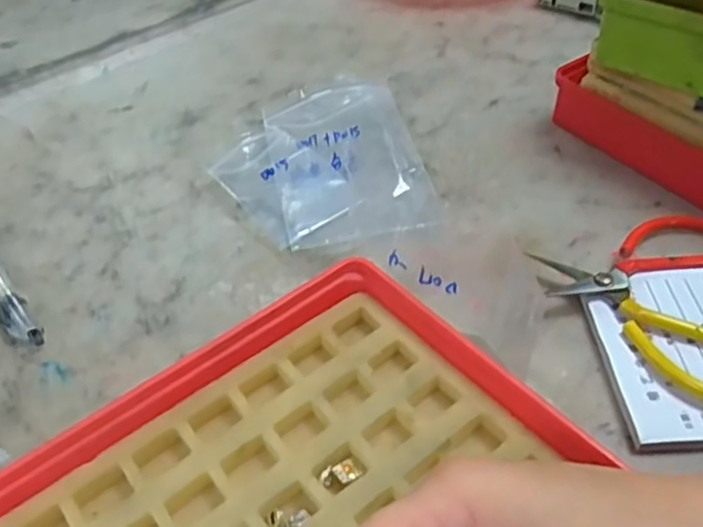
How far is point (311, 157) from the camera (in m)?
0.405
